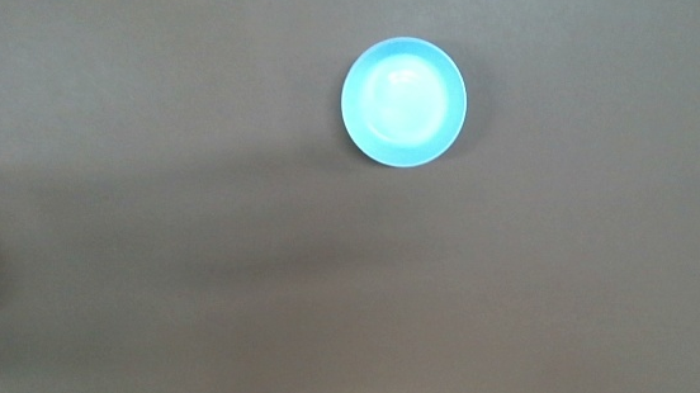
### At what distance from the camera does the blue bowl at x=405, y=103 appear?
50.1 cm.

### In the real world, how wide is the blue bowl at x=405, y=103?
12.3 cm.

